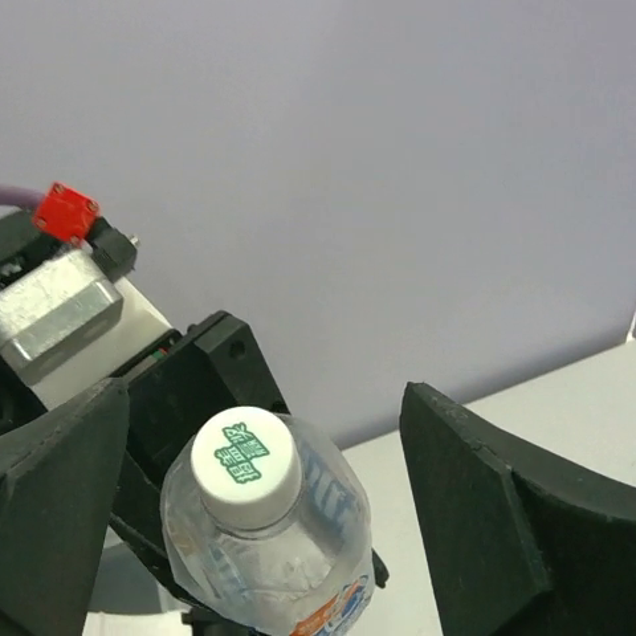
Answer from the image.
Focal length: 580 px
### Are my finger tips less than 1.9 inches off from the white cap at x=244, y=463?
Yes.

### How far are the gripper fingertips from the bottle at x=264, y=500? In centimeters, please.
About 3.0 centimeters.

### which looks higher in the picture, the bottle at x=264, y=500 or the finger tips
The finger tips.

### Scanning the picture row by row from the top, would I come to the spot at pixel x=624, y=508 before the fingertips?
No.

